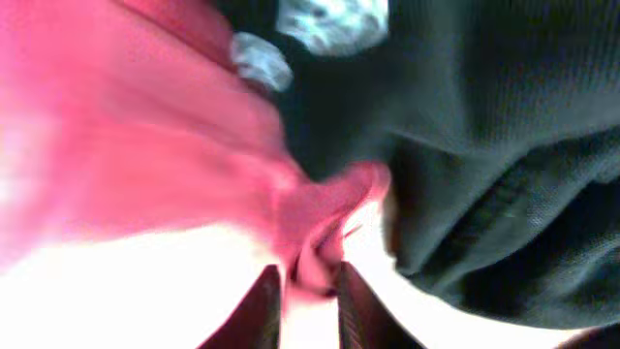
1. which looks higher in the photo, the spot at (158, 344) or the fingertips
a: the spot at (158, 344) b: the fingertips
b
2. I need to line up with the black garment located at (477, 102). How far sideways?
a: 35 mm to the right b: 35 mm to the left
a
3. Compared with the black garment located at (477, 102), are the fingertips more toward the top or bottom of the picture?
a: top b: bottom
b
